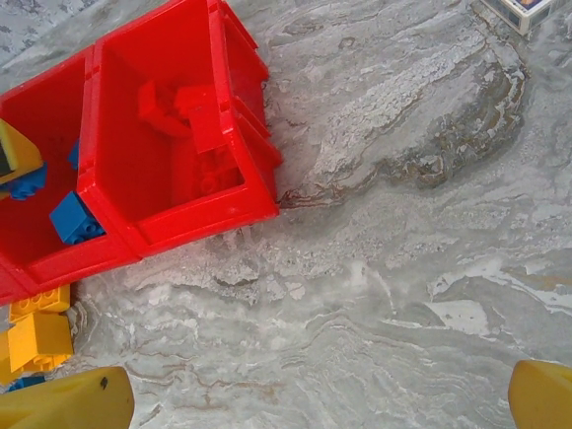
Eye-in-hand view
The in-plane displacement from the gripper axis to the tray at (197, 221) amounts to 8.4 cm left and 3.3 cm down.
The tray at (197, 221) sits 20.2 cm from the gripper's fingertips.
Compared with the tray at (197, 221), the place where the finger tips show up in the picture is lower.
